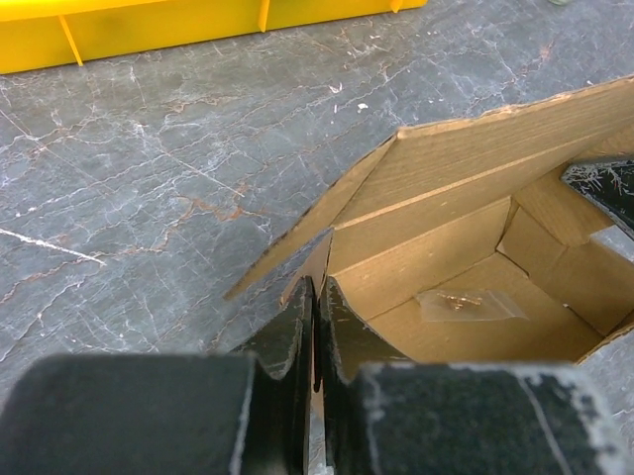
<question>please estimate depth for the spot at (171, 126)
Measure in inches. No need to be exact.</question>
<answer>Roughly 10 inches from the viewpoint.</answer>
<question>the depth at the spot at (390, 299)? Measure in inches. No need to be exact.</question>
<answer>The camera is 10 inches from the spot at (390, 299).</answer>
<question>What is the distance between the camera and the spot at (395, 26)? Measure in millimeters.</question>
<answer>It's roughly 342 millimeters from the lens.</answer>
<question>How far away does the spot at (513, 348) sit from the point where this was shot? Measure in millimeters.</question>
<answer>Maybe 242 millimeters.</answer>
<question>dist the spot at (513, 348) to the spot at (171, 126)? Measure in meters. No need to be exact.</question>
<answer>Approximately 0.26 meters.</answer>
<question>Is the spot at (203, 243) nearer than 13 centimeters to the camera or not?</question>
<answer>no</answer>
